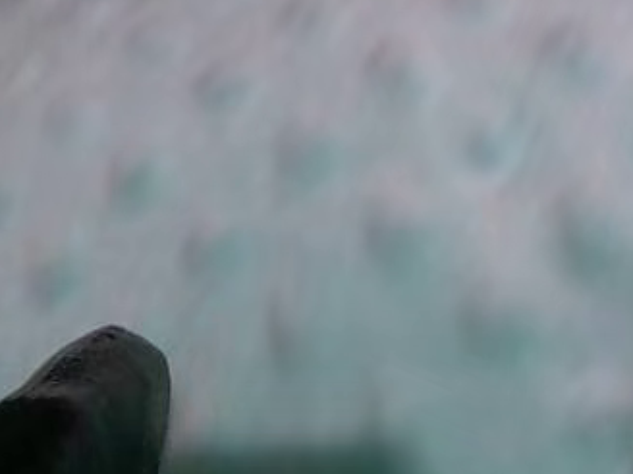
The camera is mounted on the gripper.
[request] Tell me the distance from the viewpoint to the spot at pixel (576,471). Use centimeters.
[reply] approx. 9.8 centimeters
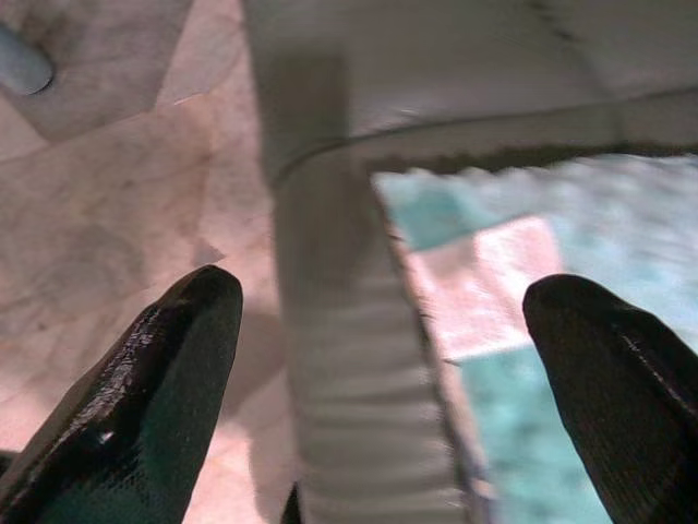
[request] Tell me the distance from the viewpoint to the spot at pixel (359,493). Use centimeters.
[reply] approx. 25.8 centimeters
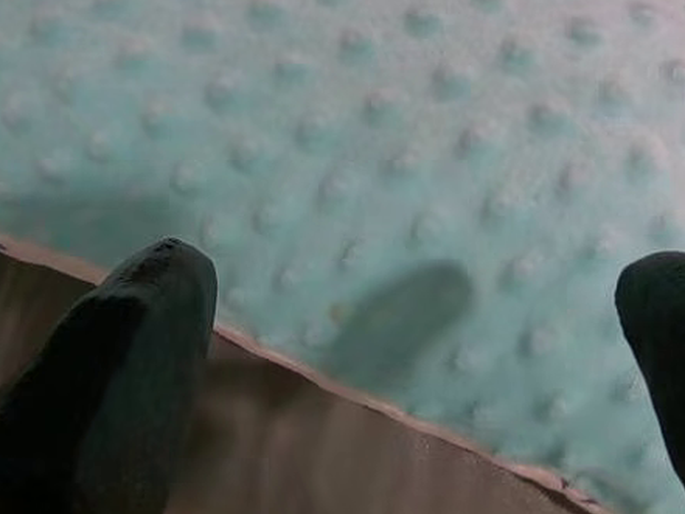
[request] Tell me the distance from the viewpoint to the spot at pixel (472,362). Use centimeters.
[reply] approx. 15.4 centimeters
